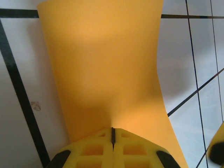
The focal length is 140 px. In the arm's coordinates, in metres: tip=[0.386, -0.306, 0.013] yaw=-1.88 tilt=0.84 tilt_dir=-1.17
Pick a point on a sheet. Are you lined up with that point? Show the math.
Sheet: at (101, 63)
Going straight down, the gripper lands at: (109, 133)
Offset right in the picture: about -0.009 m
Offset up in the picture: about 0.049 m
Picture right, in the arm's axes = (cos(yaw), sin(yaw)) = (cos(-1.88), sin(-1.88)) = (-0.304, -0.953)
Picture up, in the arm's axes = (-sin(yaw), cos(yaw)) = (0.953, -0.304)
Move = offset right * picture right + offset up * picture up = -0.009 * (-0.304, -0.953) + 0.049 * (0.953, -0.304) = (0.049, -0.006) m
New position = tip + move = (0.386, -0.306) + (0.049, -0.006) = (0.435, -0.312) m
Distance to move = sqrt(0.049^2 + (-0.006)^2) = 0.049 m
Lined up (within 0.02 m)? 0.049 >= 0.02, so no
